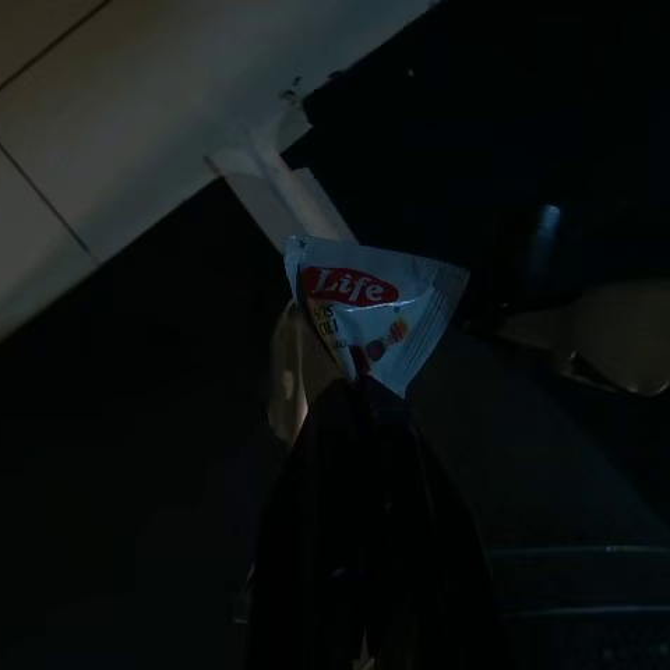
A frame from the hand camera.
**Question:** Jaw opening for the glossy white foil packet?
A: 4 cm
B: 2 cm
C: 1 cm
**Answer:** A

**Question:** What depth would a depth sensor at the camera report for the glossy white foil packet?
A: 92 cm
B: 46 cm
C: 23 cm
D: 12 cm
**Answer:** D

